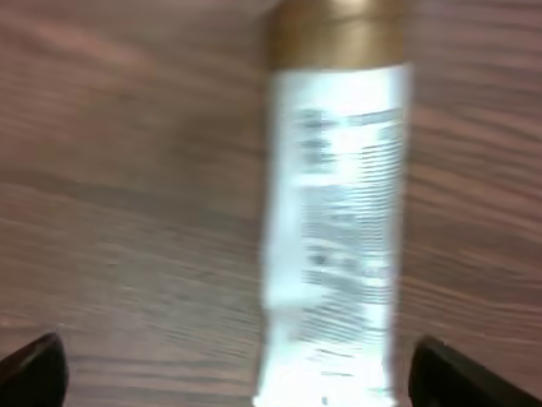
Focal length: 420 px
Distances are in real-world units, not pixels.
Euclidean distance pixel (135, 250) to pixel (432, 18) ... 18.0 cm
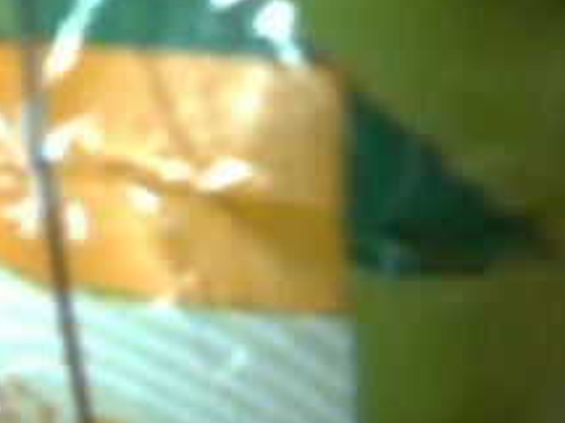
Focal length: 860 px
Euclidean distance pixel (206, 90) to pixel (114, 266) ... 1.4 cm
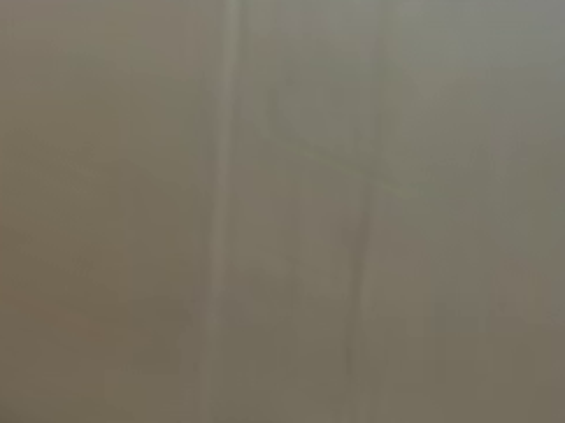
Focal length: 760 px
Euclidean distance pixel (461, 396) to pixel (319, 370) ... 12.9 cm
